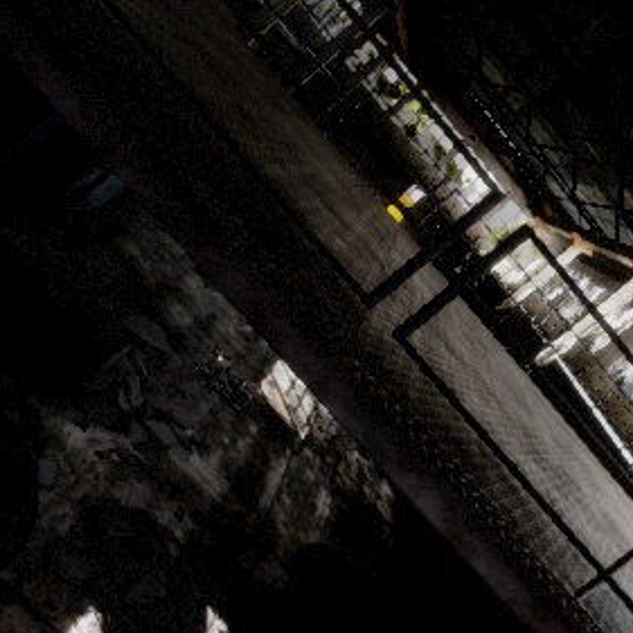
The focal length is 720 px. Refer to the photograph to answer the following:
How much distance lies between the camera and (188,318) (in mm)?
12593

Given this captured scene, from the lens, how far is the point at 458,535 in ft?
8.17

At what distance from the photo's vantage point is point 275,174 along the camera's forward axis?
3318 millimetres

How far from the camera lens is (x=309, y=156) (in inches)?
191

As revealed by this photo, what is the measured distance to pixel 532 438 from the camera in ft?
14.1

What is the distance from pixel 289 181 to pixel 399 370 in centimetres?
129

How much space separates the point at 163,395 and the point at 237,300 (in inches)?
316

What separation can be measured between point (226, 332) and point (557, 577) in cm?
1141

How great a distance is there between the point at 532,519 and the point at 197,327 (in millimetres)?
10328

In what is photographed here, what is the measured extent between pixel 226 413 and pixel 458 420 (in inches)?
343

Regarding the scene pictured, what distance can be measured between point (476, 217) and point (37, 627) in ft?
18.1

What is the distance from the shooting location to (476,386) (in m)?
3.86

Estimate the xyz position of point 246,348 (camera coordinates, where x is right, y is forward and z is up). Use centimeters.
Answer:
(-121, 1377, -56)

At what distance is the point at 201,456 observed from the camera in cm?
988

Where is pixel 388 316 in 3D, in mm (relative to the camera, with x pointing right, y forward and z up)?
(326, 3165, 3)

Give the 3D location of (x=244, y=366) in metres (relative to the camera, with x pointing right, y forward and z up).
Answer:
(-1.19, 13.10, -0.85)

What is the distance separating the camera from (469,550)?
2496mm

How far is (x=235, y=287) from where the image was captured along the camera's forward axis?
243 cm
